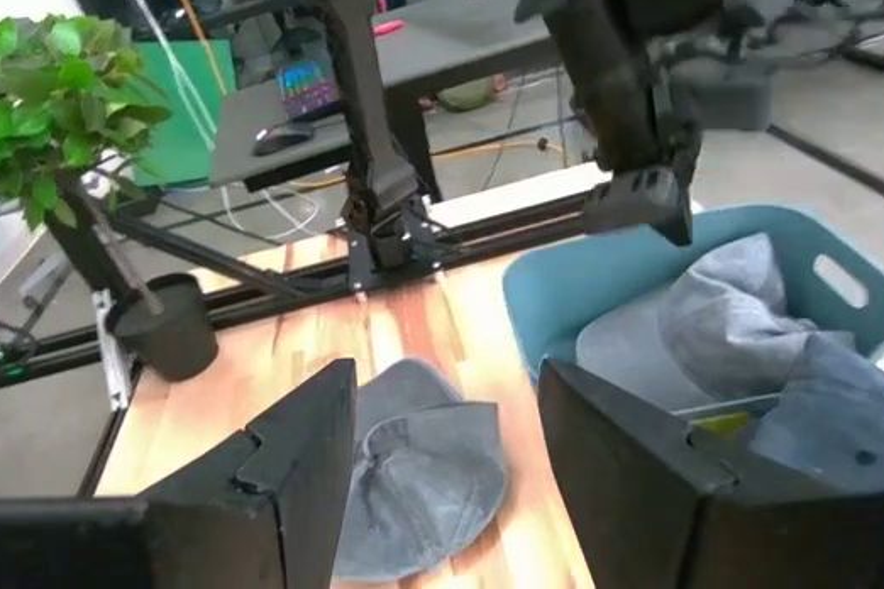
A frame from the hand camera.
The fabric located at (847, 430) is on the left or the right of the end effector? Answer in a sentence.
Relative to my fingers, the fabric located at (847, 430) is on my right.
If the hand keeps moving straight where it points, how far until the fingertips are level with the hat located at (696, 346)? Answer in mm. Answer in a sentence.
Ignoring sideways offset, the hat located at (696, 346) is ahead of the fingertips along the gripper's pointing direction by 305 mm.
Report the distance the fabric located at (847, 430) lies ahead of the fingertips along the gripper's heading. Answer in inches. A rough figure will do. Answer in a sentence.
Along where the gripper points, the separation between its tips and the fabric located at (847, 430) is 7 in.
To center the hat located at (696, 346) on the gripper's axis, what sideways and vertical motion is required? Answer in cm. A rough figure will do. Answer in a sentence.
To line the gripper up with the hat located at (696, 346) in its own frame, it should move 23 cm to the right and 15 cm down.
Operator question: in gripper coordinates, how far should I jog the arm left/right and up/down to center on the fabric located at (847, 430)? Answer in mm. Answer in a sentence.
To line the gripper up with the fabric located at (847, 430) in its own frame, it should move 244 mm to the right and 133 mm down.
